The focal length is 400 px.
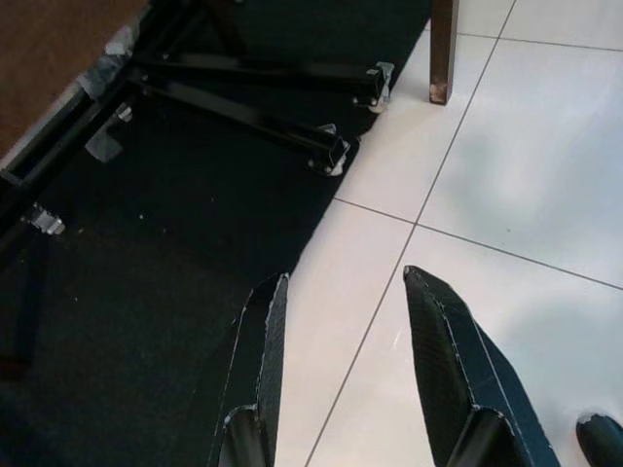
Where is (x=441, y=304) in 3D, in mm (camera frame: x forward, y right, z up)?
(85, 28, -15)

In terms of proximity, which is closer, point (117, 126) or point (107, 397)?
point (107, 397)

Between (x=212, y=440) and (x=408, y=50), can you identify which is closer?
(x=212, y=440)

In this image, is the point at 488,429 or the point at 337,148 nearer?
the point at 488,429

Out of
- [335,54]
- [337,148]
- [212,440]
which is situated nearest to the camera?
[212,440]

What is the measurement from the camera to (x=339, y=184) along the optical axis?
2.711 ft

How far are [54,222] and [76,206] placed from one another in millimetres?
69

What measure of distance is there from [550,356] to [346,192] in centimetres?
45.7

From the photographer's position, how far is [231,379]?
0.234ft

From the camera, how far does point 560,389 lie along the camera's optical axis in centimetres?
57.5

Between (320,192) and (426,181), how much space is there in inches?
8.39

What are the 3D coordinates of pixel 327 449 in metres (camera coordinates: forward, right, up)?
(0.623, 0.022, -0.342)

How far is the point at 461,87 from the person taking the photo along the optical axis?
85.0cm

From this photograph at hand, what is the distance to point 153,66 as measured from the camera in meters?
0.96

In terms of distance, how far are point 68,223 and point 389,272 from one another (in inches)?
30.85

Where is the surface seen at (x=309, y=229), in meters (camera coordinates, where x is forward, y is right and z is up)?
(0.794, -0.010, 0.009)

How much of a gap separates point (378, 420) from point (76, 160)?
983 millimetres

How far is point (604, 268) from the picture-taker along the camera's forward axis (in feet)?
2.07

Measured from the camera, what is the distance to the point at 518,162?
746mm

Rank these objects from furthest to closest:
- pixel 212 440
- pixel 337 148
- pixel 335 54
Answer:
pixel 335 54 → pixel 337 148 → pixel 212 440

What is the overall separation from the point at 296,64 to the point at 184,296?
0.54 meters

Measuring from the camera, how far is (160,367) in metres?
0.75

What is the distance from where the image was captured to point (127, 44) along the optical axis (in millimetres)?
954
